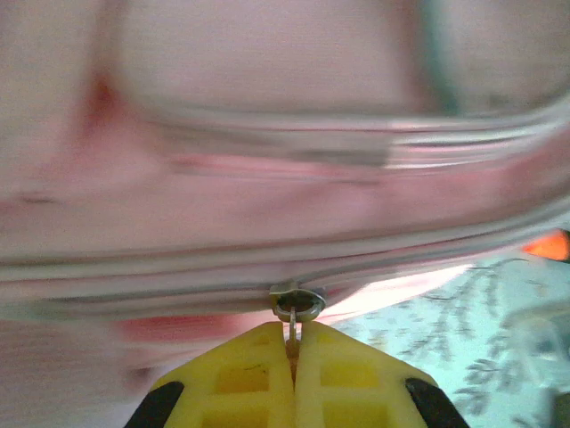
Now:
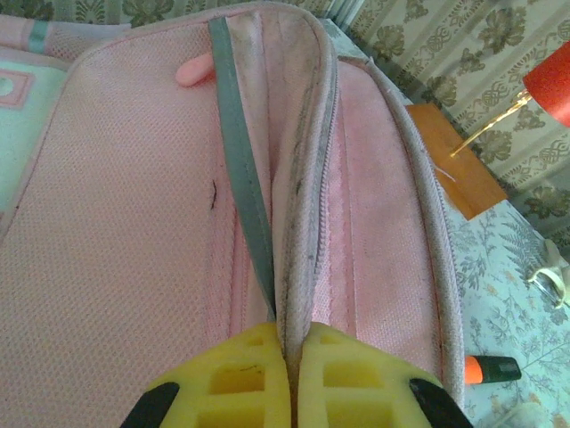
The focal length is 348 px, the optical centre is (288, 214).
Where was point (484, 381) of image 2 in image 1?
[569, 258]
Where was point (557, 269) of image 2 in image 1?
out of view
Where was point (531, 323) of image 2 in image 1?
out of view
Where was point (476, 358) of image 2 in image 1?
[563, 229]
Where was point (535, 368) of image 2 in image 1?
out of view
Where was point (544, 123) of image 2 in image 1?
out of view
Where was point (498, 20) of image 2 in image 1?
out of view
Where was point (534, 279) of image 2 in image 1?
out of view
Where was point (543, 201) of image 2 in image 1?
out of view
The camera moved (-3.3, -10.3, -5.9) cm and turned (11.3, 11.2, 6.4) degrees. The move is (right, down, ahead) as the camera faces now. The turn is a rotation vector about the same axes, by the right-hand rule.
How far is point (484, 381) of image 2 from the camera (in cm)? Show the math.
Same point in image 1: (569, 258)
Lens distortion: small
Corrected for the turn = (569, 258) rotated by (-11.3, -11.2, -6.4) degrees = (484, 294)
Disparity in y = 294 - 381 = -87 px
Pixels from centre = 294 - 214 = 80 px
Depth = (focal length * move down - pixels from centre * move ahead) / disparity = (348 * (-10.3) - 80 * (-5.9)) / (-87) = (-3584.4 - (-472)) / (-87) = -3112.4 / (-87) = 35.8 cm
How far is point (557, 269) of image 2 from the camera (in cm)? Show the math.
Same point in image 1: out of view, so can't triangulate
Depth by eye ~ 51.6 cm
